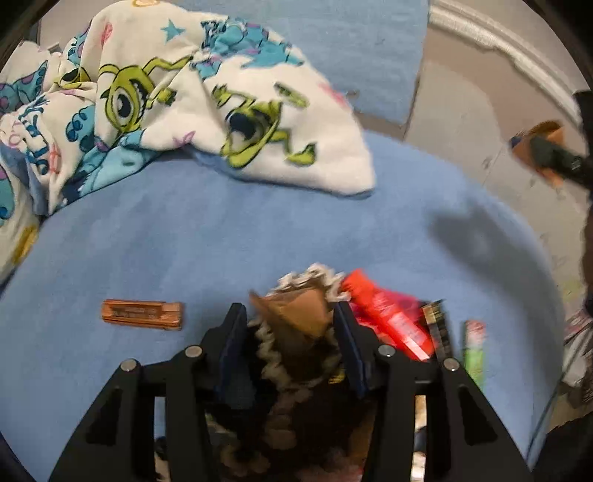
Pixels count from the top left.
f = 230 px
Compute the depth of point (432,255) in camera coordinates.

18.8 centimeters

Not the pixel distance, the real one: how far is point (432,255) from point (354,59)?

47.2 centimeters

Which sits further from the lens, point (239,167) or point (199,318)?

point (239,167)

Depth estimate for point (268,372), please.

11.6 centimeters

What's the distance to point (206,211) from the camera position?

21.4 centimeters

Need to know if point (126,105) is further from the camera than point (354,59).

no

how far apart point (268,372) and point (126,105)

45.6 centimeters

